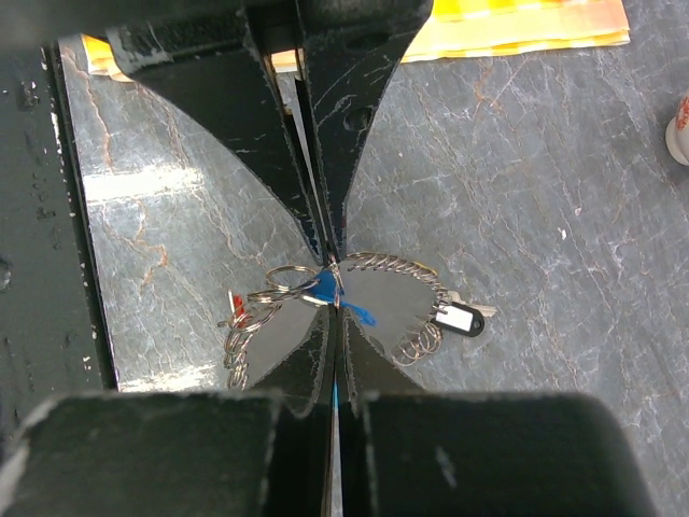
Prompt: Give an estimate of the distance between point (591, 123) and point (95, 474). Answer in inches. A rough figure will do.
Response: 17 inches

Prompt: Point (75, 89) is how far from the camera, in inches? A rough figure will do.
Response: 10 inches

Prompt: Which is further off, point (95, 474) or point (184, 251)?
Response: point (184, 251)

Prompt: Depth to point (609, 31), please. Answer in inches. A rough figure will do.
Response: 15 inches

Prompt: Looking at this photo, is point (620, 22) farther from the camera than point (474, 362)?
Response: yes

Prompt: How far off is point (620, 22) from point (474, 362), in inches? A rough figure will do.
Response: 13 inches

